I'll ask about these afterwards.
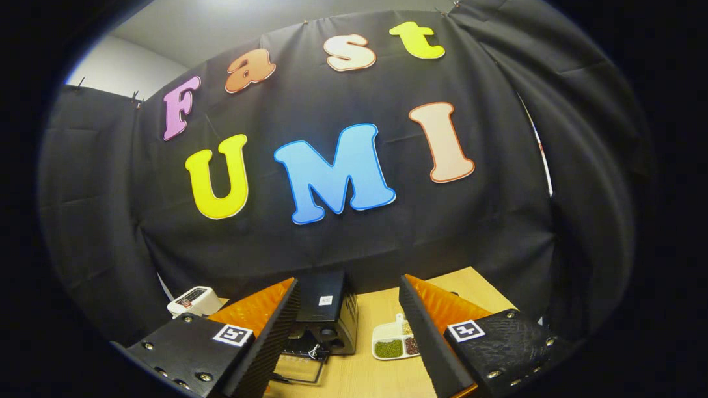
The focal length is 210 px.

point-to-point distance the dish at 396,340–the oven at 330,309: 21.1 centimeters.
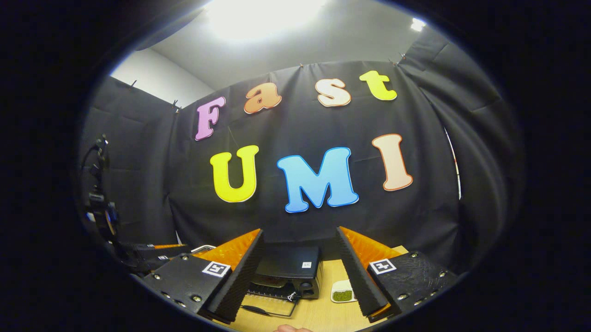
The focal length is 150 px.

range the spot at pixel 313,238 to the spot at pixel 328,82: 95.1 centimeters.
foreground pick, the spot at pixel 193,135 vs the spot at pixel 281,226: The spot at pixel 281,226.
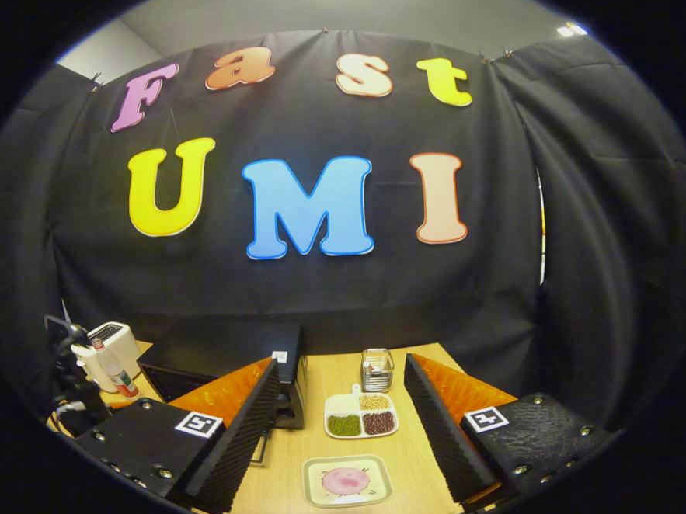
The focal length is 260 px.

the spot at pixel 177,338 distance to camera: 45.0 centimeters.
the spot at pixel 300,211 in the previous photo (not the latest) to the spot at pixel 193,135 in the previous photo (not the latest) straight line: 86.5 centimeters.
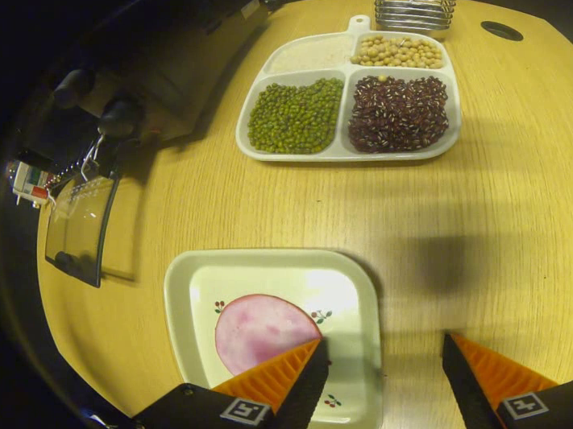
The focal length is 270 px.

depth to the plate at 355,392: 12.2 centimeters.
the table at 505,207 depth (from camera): 11.6 centimeters.
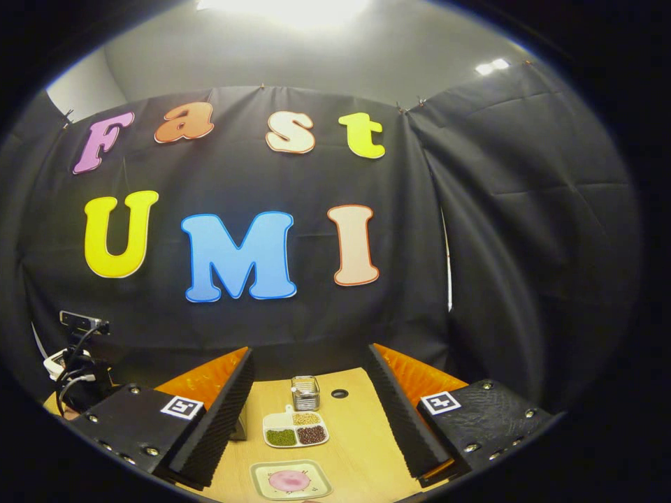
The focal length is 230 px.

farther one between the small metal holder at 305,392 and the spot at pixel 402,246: The spot at pixel 402,246.
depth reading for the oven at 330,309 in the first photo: 38.1 centimeters.
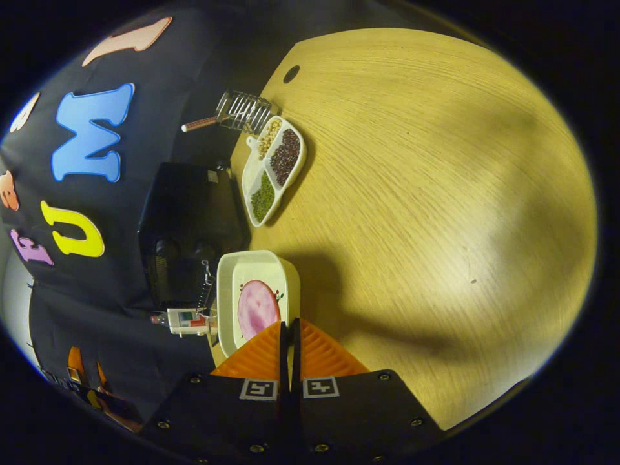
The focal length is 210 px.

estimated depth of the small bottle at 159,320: 49.3 centimeters.
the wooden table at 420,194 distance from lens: 11.8 centimeters.
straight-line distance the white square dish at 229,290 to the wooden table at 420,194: 22.6 centimeters.
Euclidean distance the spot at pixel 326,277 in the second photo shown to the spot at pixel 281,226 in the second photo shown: 35.9 centimeters.
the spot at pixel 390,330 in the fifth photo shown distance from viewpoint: 79.5 centimeters.
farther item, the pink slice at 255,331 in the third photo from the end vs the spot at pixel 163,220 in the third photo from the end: The spot at pixel 163,220 in the third photo from the end.
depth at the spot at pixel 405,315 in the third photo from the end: 12.5 centimeters.
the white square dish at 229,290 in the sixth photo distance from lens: 22.5 centimeters.
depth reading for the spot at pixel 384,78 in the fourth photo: 15.4 centimeters.
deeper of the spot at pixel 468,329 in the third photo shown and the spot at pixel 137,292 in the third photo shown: The spot at pixel 468,329 in the third photo shown.
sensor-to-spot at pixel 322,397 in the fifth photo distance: 54.6 centimeters.
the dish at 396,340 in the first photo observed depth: 40.1 centimeters.
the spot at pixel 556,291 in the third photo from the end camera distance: 8.7 centimeters.
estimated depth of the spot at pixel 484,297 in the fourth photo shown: 10.8 centimeters.
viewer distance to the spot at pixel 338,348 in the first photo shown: 35.7 centimeters.
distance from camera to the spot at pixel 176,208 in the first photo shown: 63.2 centimeters.
